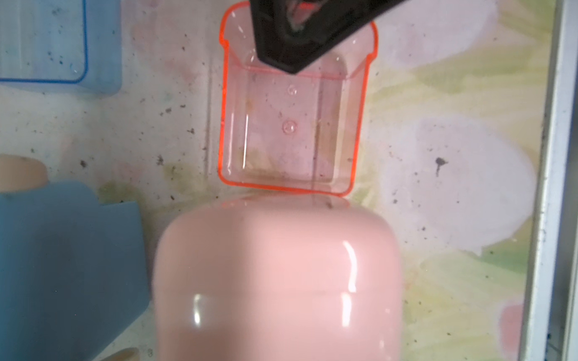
I'm trying to tell which is farther from the camera, point (x=216, y=104) or the pink pencil sharpener @ (x=275, y=298).
Point (x=216, y=104) is farther.
What's the range from the camera to point (x=8, y=166)? Give it in metres.
I'd say 0.072 m.
distance camera point (x=235, y=85)
Give it in metres.
Its depth is about 0.133 m.
If you stretched a string from point (x=187, y=309) straight to point (x=178, y=191), how long would it be? Give it in metres.
Just about 0.088 m.
Which is nearer to the camera, would you say: point (x=178, y=191) or point (x=187, y=309)?
Point (x=187, y=309) is in front.
Estimate depth: point (x=82, y=287). Give it in metres.
Depth: 0.086 m.
Compute the norm of the vector from point (x=8, y=166) to point (x=477, y=71). Give it in metres.
Estimated: 0.177 m.
Point (x=477, y=71) is how far from the camera? Give it in metres.
Close to 0.133 m.
